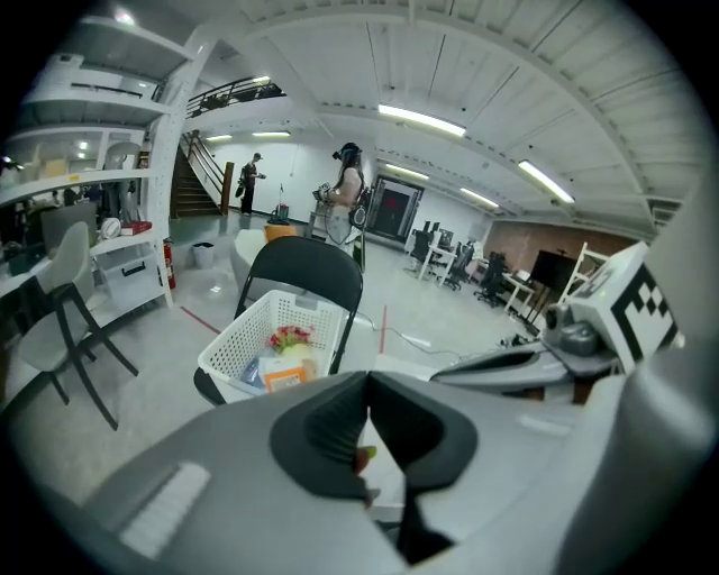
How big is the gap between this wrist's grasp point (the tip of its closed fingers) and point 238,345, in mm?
433

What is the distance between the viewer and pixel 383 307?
78.26 inches

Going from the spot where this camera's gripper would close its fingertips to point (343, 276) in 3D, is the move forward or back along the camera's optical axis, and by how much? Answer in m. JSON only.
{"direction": "forward", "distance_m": 0.472}

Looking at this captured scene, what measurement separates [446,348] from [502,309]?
3.138 meters

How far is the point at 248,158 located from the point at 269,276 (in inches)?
217.33

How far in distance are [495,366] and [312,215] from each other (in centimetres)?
437.8

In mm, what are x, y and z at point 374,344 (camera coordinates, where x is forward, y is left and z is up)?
(1366, -88, -477)

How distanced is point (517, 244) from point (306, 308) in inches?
235.27

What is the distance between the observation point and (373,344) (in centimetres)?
136.2

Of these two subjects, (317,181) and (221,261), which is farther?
(317,181)

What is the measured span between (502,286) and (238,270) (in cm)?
525.2

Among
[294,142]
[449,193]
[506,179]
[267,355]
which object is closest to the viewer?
[267,355]

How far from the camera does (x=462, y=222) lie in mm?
4870

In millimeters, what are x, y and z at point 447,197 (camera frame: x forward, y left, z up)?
(4643, -2626, 2841)

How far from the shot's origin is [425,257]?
339.5 cm

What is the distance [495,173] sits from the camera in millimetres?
2758

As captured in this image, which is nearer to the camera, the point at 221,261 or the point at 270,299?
the point at 270,299

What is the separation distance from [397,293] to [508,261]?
4.327 metres

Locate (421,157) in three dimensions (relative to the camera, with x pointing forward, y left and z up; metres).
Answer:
(3.621, -1.490, 3.351)

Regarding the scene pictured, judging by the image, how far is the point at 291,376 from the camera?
1.128 feet

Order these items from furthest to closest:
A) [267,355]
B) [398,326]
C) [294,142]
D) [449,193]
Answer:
1. [449,193]
2. [294,142]
3. [398,326]
4. [267,355]

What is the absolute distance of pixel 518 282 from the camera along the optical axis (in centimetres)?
315.4

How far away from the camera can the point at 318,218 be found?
13.089 feet

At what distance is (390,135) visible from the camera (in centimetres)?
294.5

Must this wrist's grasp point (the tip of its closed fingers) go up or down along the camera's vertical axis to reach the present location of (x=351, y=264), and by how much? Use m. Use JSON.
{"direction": "up", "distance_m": 0.133}

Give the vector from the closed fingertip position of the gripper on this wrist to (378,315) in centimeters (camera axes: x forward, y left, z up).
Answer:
(168.5, -14.2, -24.7)

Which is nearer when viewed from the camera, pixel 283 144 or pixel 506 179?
pixel 506 179
